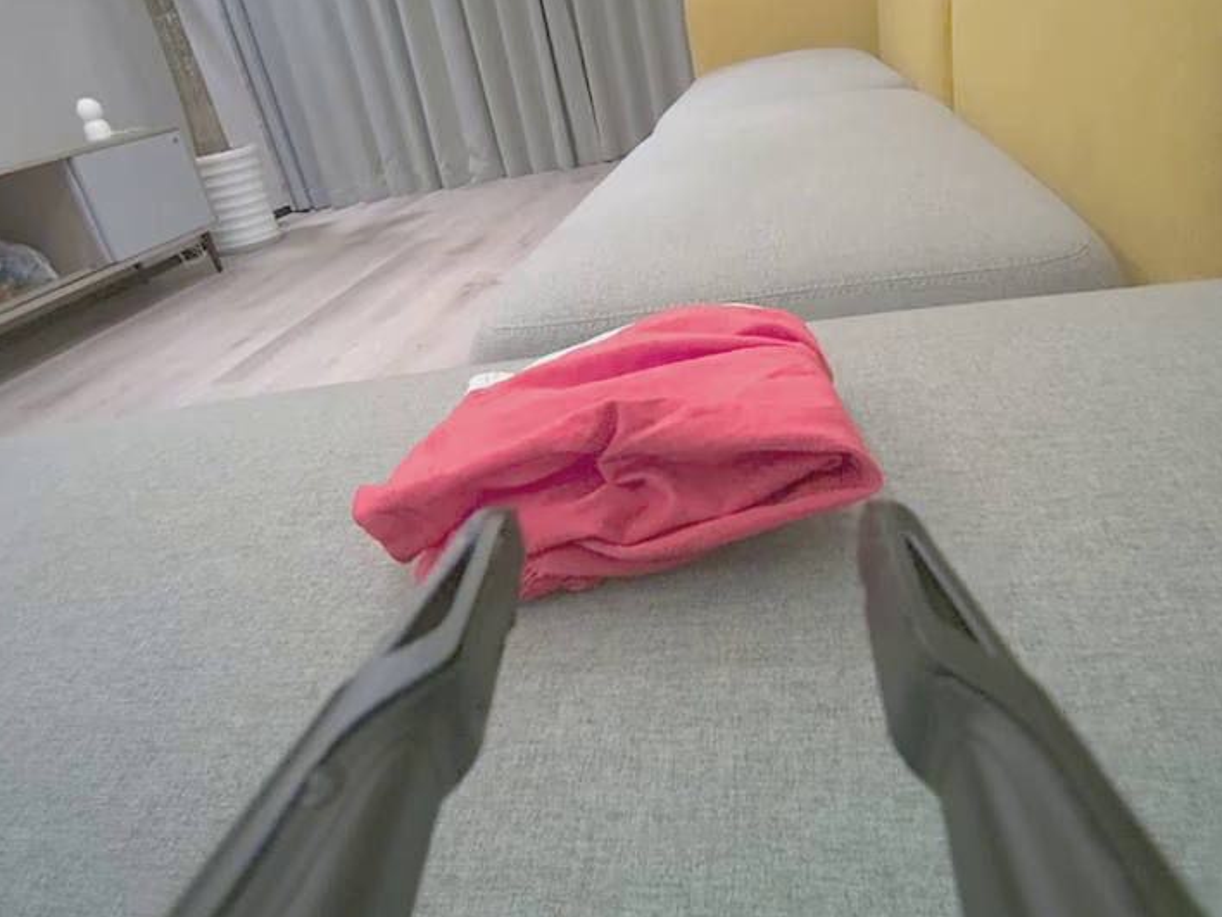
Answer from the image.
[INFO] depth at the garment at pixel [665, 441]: 24.6cm
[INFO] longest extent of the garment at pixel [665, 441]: 15.4cm
